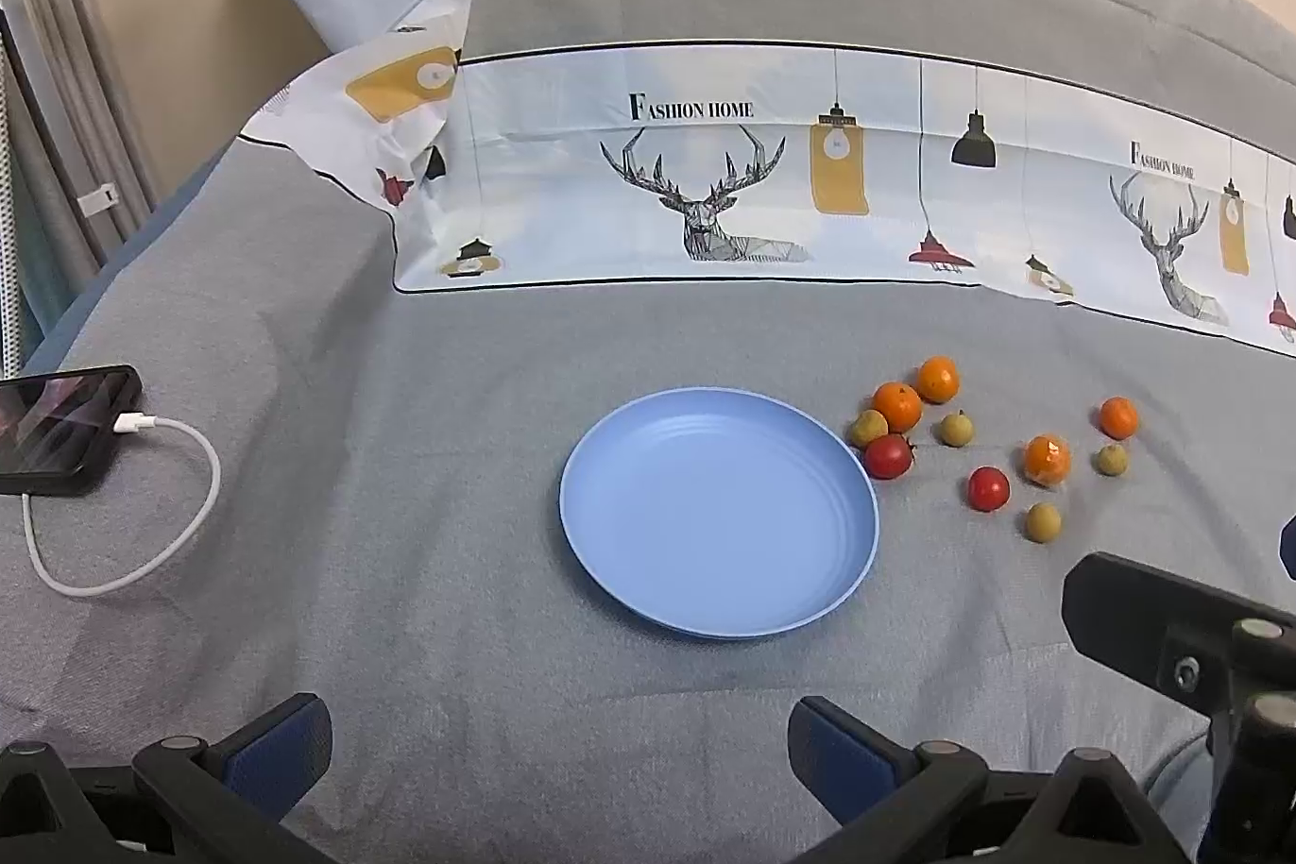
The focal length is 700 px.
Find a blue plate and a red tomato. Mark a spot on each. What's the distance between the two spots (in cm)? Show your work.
Blue plate: at (713, 508), depth ≈ 42.8 cm
Red tomato: at (986, 486), depth ≈ 41.6 cm
Offset in the image plane ≈ 19.5 cm
Depth offset = 42.8 − 41.6 = 1.2 cm
Total distance = √(offset in the image plane² + depth offset²) = √(19.5² + 1.2²) = 19.5 cm
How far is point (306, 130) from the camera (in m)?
0.493
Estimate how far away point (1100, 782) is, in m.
0.073
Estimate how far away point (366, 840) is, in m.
0.322
